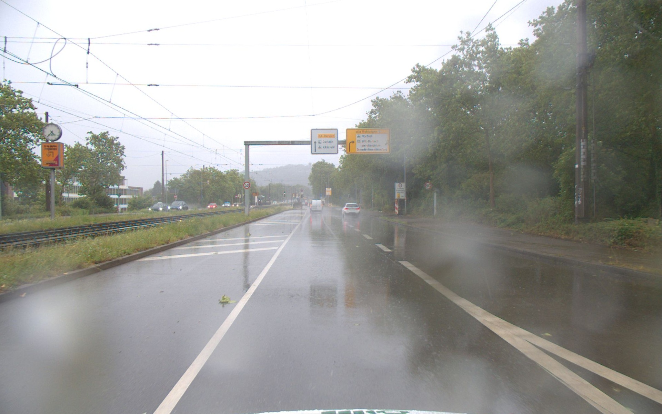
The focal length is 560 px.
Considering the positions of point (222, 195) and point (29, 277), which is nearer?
point (29, 277)

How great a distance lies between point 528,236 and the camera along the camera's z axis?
891 inches

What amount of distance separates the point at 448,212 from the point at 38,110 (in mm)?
44558

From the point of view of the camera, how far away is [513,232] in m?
25.0

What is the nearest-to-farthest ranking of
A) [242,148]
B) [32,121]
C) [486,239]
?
1. [486,239]
2. [242,148]
3. [32,121]

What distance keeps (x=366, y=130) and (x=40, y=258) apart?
1454 inches

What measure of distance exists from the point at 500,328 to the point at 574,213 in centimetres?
1986

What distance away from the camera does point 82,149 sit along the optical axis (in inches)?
2726

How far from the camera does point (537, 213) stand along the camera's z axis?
26.7m

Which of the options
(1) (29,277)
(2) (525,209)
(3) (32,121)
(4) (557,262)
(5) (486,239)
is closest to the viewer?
(1) (29,277)

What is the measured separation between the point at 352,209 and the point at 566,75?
2767 cm

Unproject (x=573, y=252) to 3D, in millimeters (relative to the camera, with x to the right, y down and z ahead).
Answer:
(6740, 1331, 15806)

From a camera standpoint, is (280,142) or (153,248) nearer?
(153,248)

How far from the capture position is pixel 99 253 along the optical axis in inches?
490

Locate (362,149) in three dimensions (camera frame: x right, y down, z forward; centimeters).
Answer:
(214, -428, 4597)

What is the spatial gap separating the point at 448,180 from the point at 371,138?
7.20 meters

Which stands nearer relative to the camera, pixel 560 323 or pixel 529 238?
pixel 560 323

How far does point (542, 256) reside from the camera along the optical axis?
53.4 ft

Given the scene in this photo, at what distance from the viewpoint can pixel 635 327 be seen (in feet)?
23.3

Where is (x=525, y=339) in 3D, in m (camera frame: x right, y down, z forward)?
(2.16, 1.49, 6.37)

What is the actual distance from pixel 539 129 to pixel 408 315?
17.2m

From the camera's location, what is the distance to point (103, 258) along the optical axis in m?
12.4

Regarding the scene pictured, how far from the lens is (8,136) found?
179 ft
